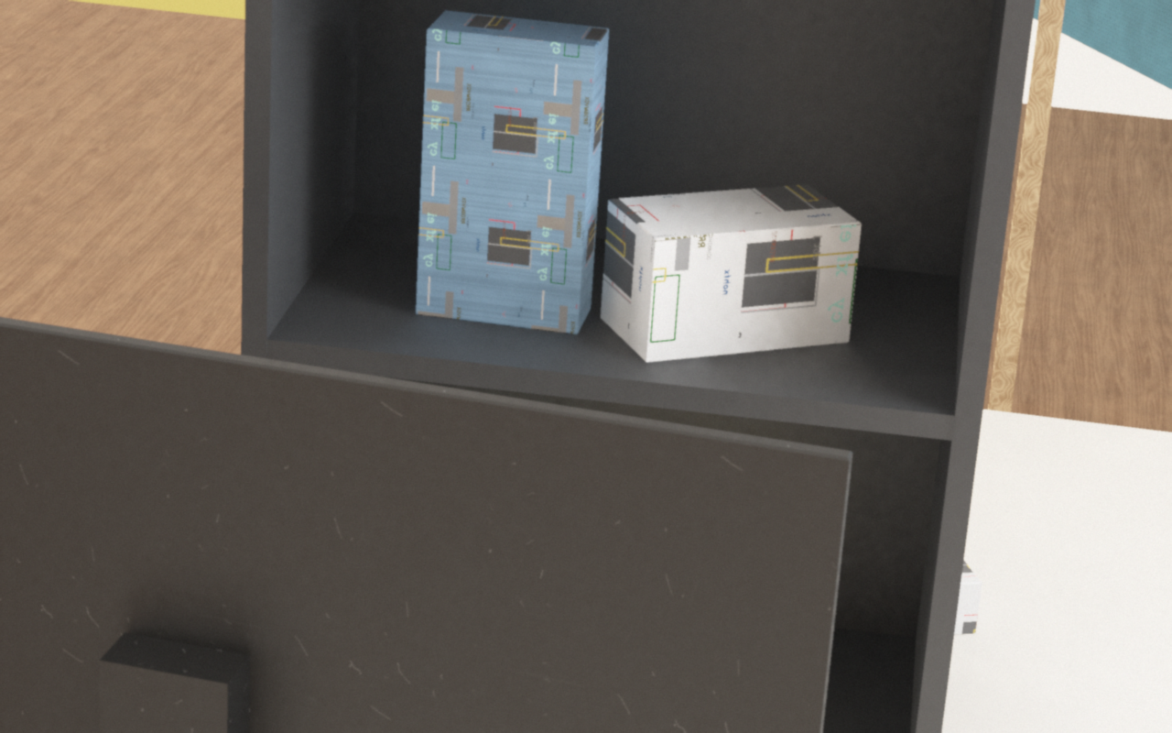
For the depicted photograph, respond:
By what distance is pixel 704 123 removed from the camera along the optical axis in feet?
5.24

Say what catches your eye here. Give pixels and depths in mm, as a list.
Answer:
- box (729, 272): 1454 mm

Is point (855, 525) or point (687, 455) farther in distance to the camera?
point (855, 525)

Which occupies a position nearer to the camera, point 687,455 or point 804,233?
point 687,455

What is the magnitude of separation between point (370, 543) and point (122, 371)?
0.391 ft

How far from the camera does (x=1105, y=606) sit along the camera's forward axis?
1794 millimetres

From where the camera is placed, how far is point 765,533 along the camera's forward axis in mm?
1015

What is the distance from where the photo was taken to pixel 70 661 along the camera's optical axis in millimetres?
1117

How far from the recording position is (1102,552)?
1870 mm

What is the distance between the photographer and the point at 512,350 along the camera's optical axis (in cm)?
146.2

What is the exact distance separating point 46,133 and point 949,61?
4187 millimetres

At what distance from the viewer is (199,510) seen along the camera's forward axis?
1074 millimetres

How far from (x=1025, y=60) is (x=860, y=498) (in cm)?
41.3

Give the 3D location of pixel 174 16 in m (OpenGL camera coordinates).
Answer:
(-0.980, 0.834, -6.395)

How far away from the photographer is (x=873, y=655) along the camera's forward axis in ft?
5.51

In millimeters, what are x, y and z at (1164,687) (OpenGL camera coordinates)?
(365, -203, -1695)

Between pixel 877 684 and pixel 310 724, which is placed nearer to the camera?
pixel 310 724

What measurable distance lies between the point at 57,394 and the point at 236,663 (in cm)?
13.0
